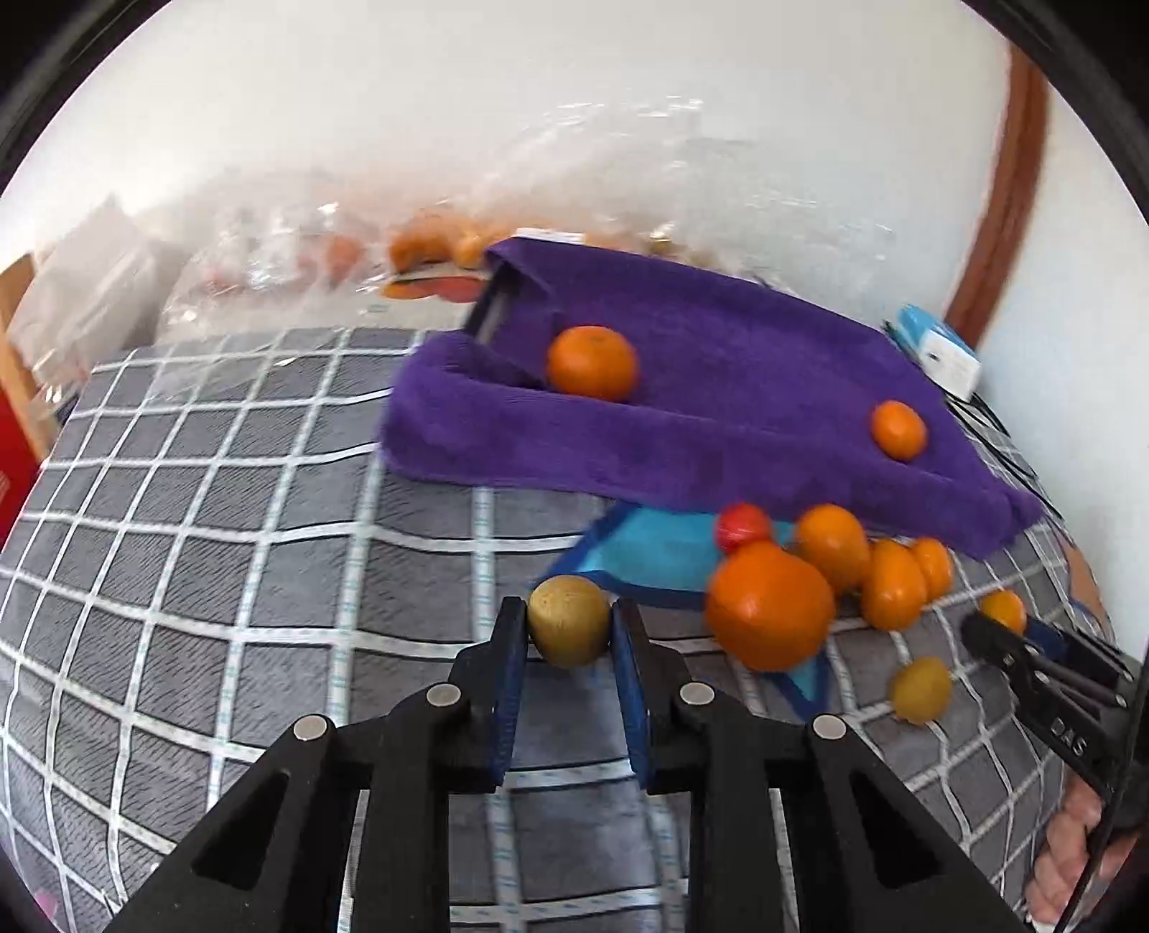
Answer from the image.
the small yellow-brown fruit at pixel (x=568, y=610) physical width = 0.8 inches.
range the grey checked cloth at pixel (x=217, y=565) to the small yellow-brown fruit at pixel (x=568, y=610) = 5.0 inches.
sensor-to-small yellow-brown fruit at pixel (x=568, y=610) distance = 4.2 inches.
